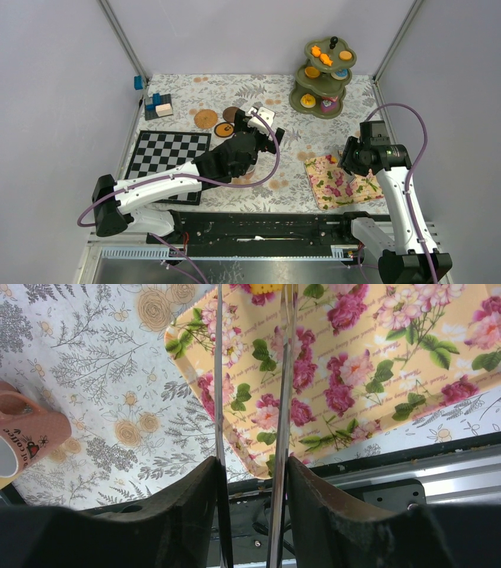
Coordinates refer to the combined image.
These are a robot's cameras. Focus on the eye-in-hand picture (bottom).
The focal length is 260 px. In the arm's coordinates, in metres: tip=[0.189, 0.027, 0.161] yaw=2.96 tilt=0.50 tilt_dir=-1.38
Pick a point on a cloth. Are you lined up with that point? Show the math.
Cloth: pixel (378, 373)
Where the gripper would land: (280, 391)
Offset right in the image ≈ 0.100 m
Offset up in the image ≈ 0.024 m
Image right, in the arm's axes = (cos(yaw), sin(yaw)) = (cos(2.96), sin(2.96)) = (-0.984, 0.181)
Image up, in the arm's axes = (-sin(yaw), cos(yaw)) = (-0.181, -0.984)
Move = offset right × image right + offset up × image up = 0.100 × (-0.984, 0.181) + 0.024 × (-0.181, -0.984) = (-0.103, -0.006) m
Goal = tip + move = (0.189, 0.027) + (-0.103, -0.006) = (0.086, 0.021) m
Distance to move = √((-0.103)² + (-0.006)²) = 0.103 m
Lined up (within 0.02 m)? 0.103 ≥ 0.02, so no
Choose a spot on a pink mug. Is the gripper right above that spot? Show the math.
Pink mug: pixel (23, 441)
Where the gripper would land: (280, 391)
Offset right in the image ≈ -0.297 m
Offset up in the image ≈ -0.056 m
Image right, in the arm's axes = (cos(yaw), sin(yaw)) = (cos(2.96), sin(2.96)) = (-0.984, 0.181)
Image up, in the arm's axes = (-sin(yaw), cos(yaw)) = (-0.181, -0.984)
Move = offset right × image right + offset up × image up = -0.297 × (-0.984, 0.181) + (-0.056) × (-0.181, -0.984) = (0.302, 0.001) m
Goal = tip + move = (0.189, 0.027) + (0.302, 0.001) = (0.491, 0.028) m
Distance to move = √(0.302² + 0.001²) = 0.302 m
Lined up (within 0.02 m)? 0.302 ≥ 0.02, so no
